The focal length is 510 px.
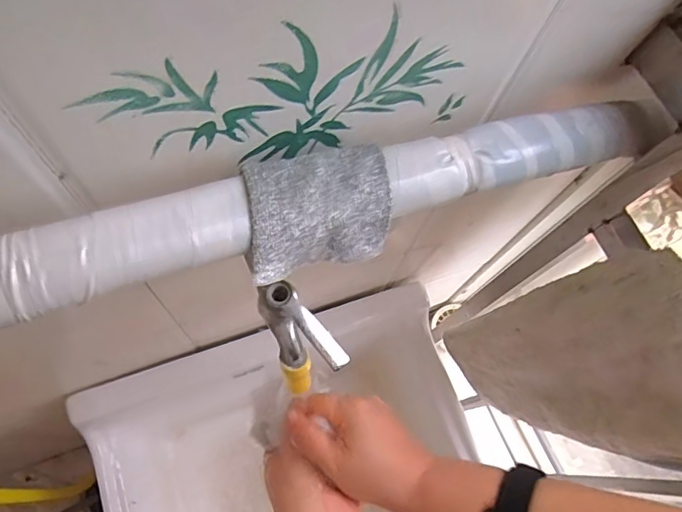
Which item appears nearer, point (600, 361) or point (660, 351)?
point (660, 351)

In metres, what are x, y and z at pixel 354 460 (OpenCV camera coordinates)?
(0.010, 0.151, 0.380)

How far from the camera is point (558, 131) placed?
369 mm

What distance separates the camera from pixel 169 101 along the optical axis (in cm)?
25.3

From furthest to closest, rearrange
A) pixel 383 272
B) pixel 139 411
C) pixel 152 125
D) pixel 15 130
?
pixel 139 411 → pixel 383 272 → pixel 152 125 → pixel 15 130

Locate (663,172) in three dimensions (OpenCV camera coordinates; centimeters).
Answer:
(24.8, -6.5, 40.7)

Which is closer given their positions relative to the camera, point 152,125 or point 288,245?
point 152,125

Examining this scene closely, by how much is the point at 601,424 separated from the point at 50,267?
0.551 m

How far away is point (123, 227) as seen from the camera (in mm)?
250

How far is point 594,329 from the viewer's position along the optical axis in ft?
1.689

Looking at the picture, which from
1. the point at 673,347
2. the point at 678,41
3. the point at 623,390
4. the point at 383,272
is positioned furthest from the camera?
the point at 383,272

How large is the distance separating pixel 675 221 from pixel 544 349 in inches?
8.01

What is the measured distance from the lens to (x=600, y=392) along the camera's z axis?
1.841ft

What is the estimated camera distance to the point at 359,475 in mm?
377

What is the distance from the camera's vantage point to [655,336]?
456 millimetres

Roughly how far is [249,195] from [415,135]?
0.169 metres

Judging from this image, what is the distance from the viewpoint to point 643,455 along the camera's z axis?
1.661 feet

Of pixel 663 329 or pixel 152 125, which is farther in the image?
pixel 663 329

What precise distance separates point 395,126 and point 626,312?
274 mm

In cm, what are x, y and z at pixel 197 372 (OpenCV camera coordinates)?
(-26.9, 21.7, 94.0)

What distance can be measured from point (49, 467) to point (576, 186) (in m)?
1.196

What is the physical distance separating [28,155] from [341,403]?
10.75 inches

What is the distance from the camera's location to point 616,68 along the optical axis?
1.308 feet
